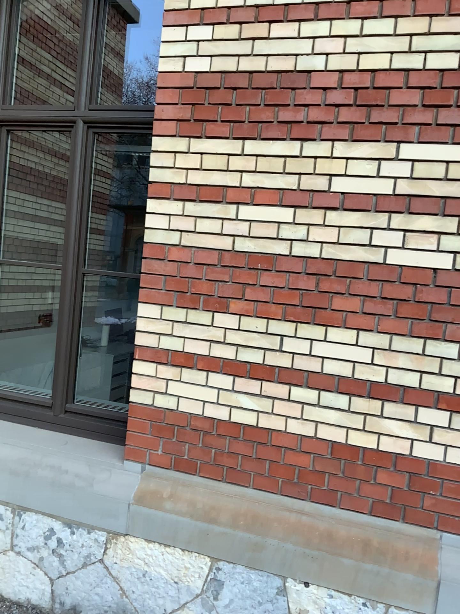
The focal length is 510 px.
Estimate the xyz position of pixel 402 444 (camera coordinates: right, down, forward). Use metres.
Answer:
(0.72, 0.59, 2.10)

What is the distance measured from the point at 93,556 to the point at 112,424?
629 millimetres

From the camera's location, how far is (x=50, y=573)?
2.52 m

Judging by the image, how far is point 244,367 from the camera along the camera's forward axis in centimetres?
228

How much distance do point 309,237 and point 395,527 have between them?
4.14ft

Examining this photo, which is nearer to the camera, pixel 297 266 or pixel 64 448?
pixel 297 266

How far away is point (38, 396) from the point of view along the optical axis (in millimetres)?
2895

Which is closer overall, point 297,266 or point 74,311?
point 297,266

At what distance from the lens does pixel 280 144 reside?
2207 millimetres

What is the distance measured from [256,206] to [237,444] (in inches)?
42.1

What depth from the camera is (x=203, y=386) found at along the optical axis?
235 centimetres

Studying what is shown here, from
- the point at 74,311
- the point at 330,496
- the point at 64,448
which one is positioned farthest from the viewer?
the point at 74,311

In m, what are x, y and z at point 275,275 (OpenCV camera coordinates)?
(0.20, -0.11, 2.23)

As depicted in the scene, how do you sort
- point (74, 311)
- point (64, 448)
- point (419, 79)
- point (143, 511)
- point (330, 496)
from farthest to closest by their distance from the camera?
point (74, 311), point (64, 448), point (143, 511), point (330, 496), point (419, 79)

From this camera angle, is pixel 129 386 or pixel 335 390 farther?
pixel 129 386

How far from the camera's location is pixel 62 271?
2814mm

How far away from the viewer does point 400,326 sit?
6.84 feet

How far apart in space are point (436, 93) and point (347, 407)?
132 cm

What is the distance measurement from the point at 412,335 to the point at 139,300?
1239mm

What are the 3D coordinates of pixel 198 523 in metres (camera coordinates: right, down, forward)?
(-0.14, 1.00, 2.28)

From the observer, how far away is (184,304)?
2365 millimetres

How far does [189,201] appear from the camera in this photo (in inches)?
92.0

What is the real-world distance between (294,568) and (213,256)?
4.54 ft
